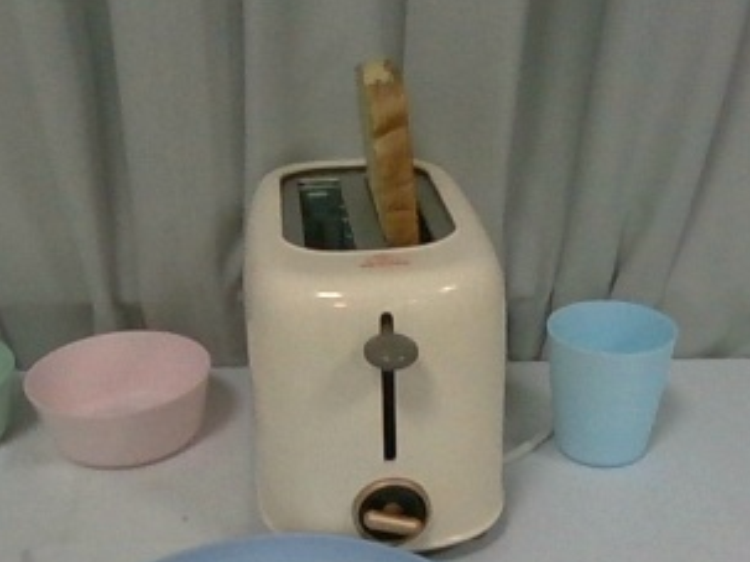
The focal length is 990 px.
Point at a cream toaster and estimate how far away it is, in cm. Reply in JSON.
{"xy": [379, 342], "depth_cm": 44.6}
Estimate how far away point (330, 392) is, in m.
0.470
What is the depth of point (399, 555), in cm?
49.0
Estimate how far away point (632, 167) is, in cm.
63.5
